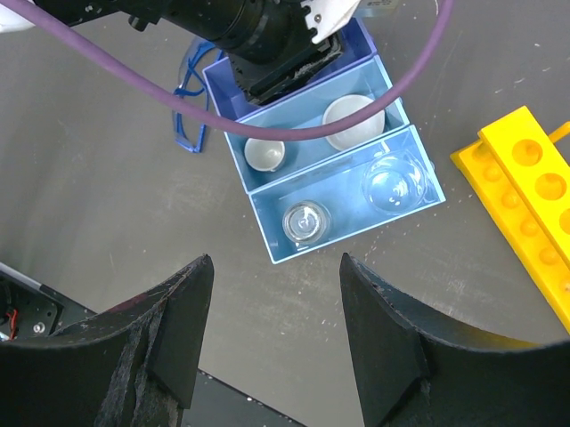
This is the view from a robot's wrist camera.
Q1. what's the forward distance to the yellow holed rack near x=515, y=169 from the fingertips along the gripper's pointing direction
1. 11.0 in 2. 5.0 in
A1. 2

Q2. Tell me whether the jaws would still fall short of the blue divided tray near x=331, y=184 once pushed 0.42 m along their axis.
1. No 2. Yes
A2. 1

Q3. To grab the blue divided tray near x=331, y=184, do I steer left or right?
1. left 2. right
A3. 2

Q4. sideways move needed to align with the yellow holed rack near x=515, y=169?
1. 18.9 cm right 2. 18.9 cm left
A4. 1

